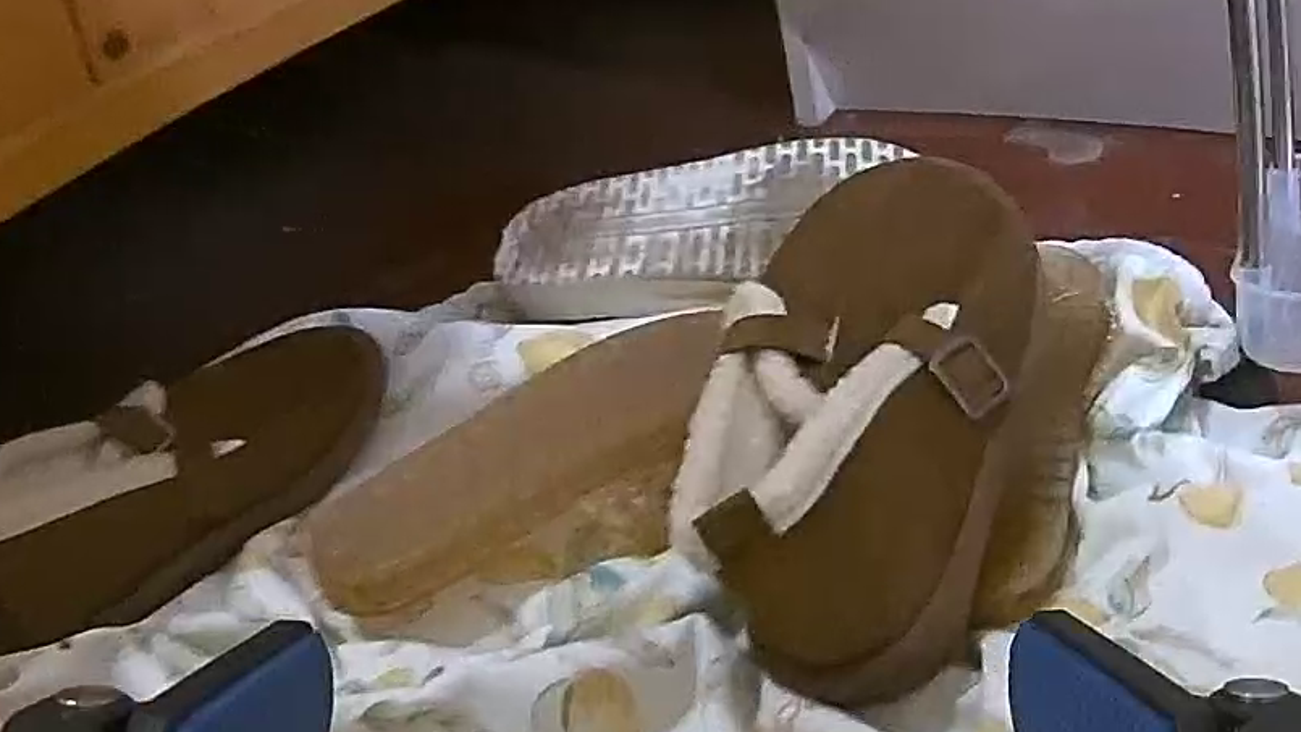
[request] If I push the strapped sandal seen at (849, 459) from its left side, will it move toward the centre or away from the centre of the photo?
A. away from the centre B. toward the centre
[reply] A
[request] Swinging the camera right or left: which one points it more away from the strapped sandal?
A. right B. left
[reply] B
